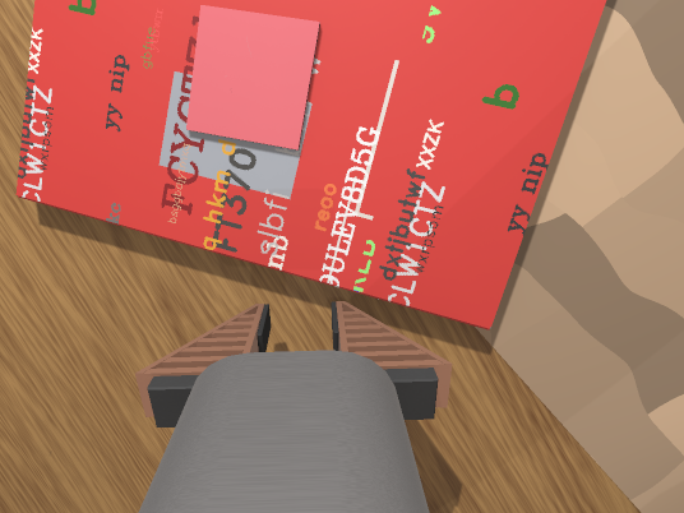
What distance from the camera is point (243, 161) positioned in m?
0.158

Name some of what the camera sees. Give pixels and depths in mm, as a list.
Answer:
- tile (252, 75): 149 mm
- book (384, 115): 150 mm

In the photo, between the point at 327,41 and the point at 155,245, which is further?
the point at 155,245

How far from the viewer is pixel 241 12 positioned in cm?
14.4

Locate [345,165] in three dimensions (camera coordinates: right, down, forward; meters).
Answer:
(0.001, -0.038, 0.155)

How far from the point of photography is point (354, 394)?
9.5 cm

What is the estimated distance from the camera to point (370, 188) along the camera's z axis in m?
0.155

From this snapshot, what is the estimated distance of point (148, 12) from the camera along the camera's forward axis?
0.490 feet

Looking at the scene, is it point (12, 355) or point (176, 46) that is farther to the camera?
point (12, 355)

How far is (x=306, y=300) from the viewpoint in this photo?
178 millimetres

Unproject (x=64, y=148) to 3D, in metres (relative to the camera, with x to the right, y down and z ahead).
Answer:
(-0.128, -0.049, 0.164)

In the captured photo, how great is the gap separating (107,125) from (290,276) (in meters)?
0.106

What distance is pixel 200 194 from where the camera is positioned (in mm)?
162

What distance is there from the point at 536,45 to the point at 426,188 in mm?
65

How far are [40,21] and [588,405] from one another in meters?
0.296

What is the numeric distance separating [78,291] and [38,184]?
5.6cm

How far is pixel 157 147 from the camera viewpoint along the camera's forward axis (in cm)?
16.0
